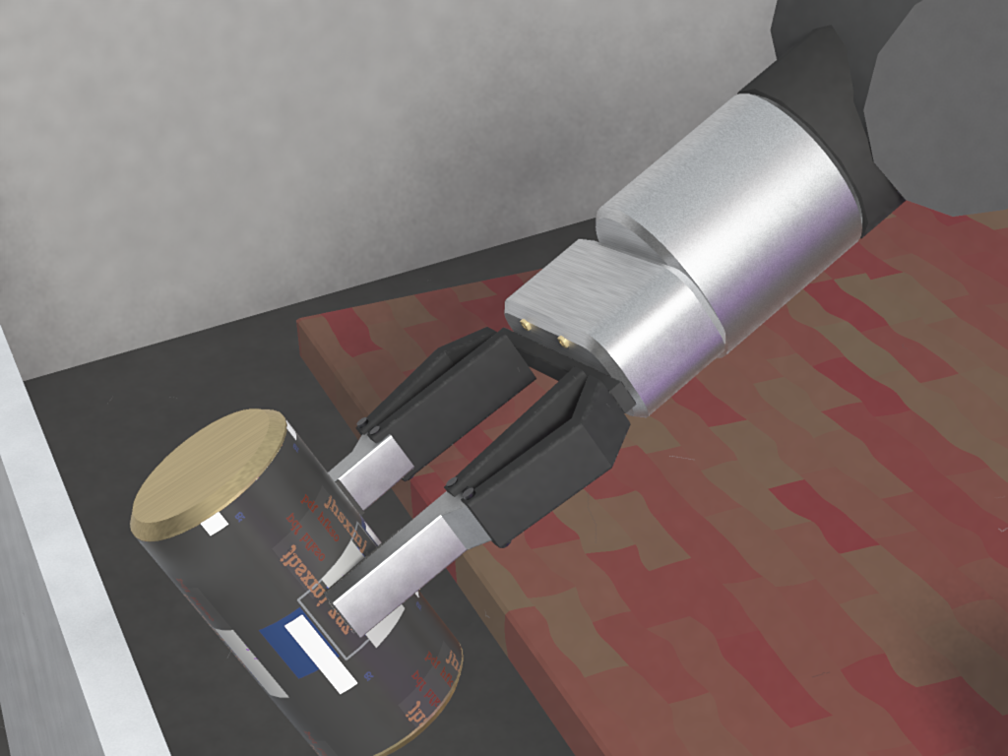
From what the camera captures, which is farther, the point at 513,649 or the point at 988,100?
the point at 513,649

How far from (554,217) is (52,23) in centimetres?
99.9

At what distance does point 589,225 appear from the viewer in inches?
146.72

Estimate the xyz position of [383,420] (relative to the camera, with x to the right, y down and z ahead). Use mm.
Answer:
(-47, 17, 814)

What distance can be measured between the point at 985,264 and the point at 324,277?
2.193m

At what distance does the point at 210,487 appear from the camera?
71.2 cm

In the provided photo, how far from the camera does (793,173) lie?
764mm

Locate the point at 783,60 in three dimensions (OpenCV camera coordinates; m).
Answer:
(0.106, -0.120, 0.797)

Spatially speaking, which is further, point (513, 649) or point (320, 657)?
point (513, 649)

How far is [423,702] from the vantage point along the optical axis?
75.0 cm

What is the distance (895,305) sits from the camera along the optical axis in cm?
135.8

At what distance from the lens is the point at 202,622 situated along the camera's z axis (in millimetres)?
2646

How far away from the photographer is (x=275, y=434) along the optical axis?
0.722 metres

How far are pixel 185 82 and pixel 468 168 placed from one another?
552 mm

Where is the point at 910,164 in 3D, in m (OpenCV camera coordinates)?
(0.150, -0.079, 0.776)

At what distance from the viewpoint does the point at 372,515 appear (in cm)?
286.2

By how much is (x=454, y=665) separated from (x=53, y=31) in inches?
98.81

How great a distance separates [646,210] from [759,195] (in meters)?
0.041

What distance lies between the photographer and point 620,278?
2.502 ft

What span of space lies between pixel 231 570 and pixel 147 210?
264.2cm
